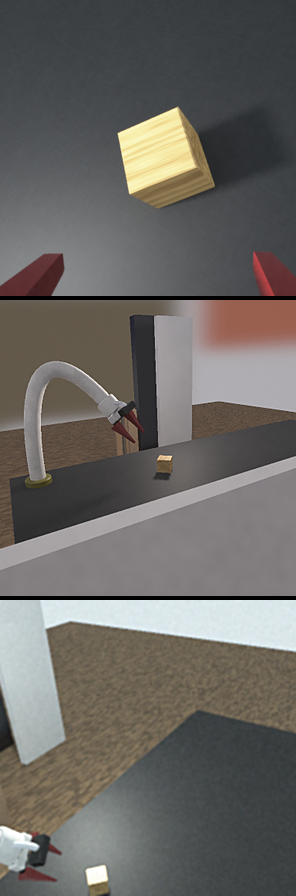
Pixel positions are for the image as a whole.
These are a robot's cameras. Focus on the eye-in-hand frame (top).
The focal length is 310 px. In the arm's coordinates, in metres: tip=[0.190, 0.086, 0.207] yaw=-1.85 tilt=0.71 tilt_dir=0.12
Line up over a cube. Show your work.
Cube: pixel (164, 160)
Spot straight below the gripper: (234, 271)
Offset right in the picture ≈ -0.034 m
Offset up in the picture ≈ 0.071 m
Picture right, in the arm's axes = (cos(yaw), sin(yaw)) = (cos(-1.85), sin(-1.85)) = (-0.276, -0.961)
Picture up, in the arm's axes = (-sin(yaw), cos(yaw)) = (0.961, -0.276)
Move = offset right · picture right + offset up · picture up = -0.034 · (-0.276, -0.961) + 0.071 · (0.961, -0.276) = (0.078, 0.013) m
Goal = tip + move = (0.190, 0.086) + (0.078, 0.013) = (0.268, 0.099) m
Distance to move = √(0.078² + 0.013²) = 0.079 m
Already lined up (within 0.02 m)? 0.079 ≥ 0.02, so no
